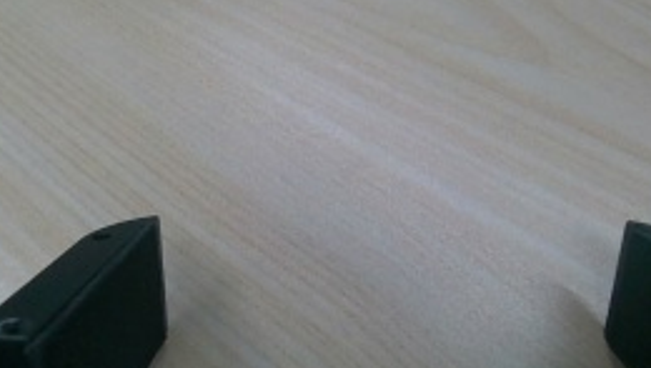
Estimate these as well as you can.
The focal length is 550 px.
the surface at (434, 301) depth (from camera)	101 millimeters
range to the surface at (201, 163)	117 millimeters
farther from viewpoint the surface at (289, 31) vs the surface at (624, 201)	the surface at (289, 31)
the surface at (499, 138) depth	120 millimeters
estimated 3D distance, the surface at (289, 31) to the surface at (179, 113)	35 millimeters
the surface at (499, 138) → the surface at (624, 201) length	29 millimeters
